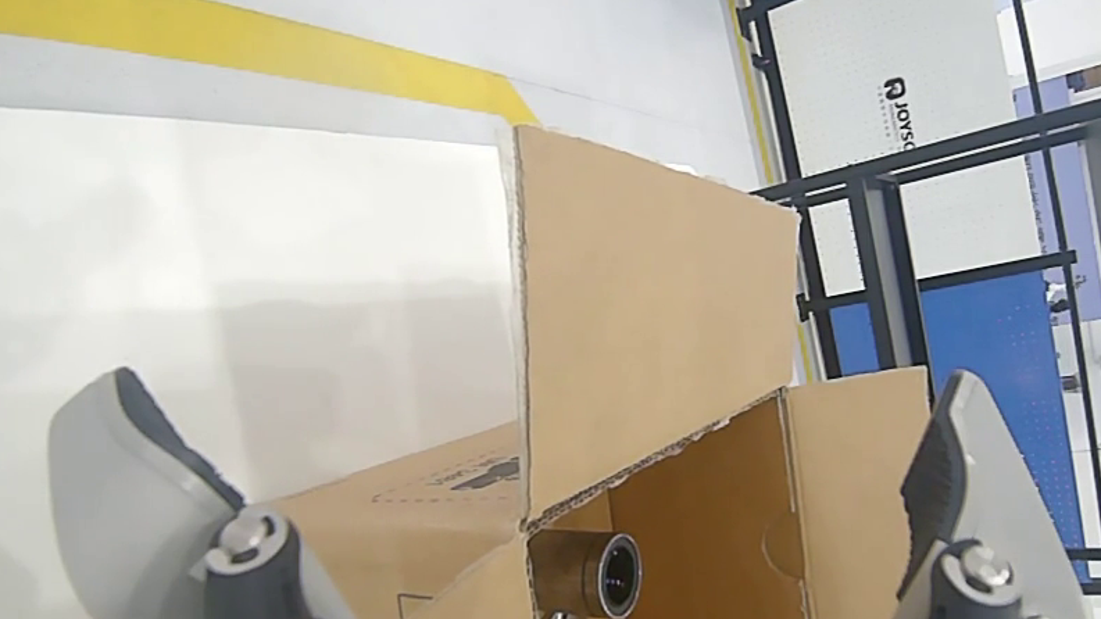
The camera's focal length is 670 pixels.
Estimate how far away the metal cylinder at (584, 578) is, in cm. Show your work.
Real span ~ 4.8 cm
Endpoints: (582, 614), (587, 531)
Span in pixels = sqrt((587 - 582)**2 + (614 - 531)**2) = 83 px
Distance = focal length * real span / span in pixels = 670 * 4.8 / 83 = 38.7 cm
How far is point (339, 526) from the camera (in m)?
0.232
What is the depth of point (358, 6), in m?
1.181
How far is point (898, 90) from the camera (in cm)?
276.9
